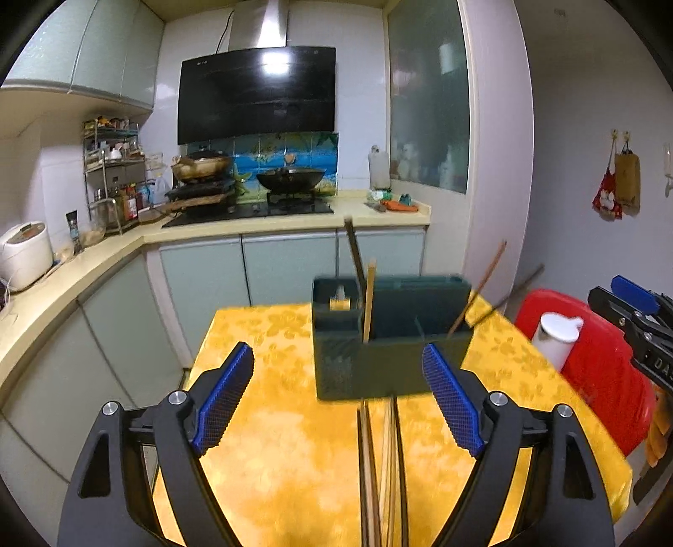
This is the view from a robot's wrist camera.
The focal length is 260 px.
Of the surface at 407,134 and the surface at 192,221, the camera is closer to the surface at 192,221.
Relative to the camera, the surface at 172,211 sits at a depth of 119.1 centimeters.
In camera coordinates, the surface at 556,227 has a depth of 146.7 centimeters.
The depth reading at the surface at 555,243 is 150.3 centimeters.
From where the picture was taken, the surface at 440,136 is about 84.9 centimeters away.
